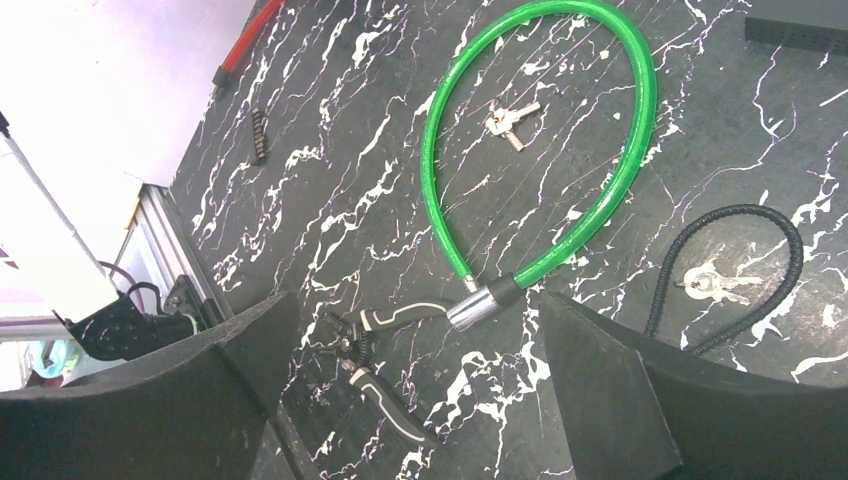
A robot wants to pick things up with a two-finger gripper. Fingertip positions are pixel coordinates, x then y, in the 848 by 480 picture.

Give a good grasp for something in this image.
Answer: [[368, 400], [375, 303]]

